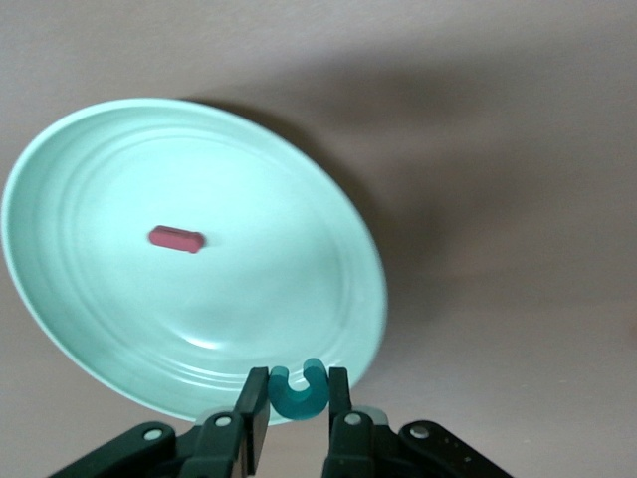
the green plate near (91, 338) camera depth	23.1 cm
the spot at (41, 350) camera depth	27.0 cm
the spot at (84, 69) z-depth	17.4 cm
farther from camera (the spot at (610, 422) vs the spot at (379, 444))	the spot at (610, 422)
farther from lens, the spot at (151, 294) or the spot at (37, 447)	the spot at (37, 447)
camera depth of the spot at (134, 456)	9.9 cm
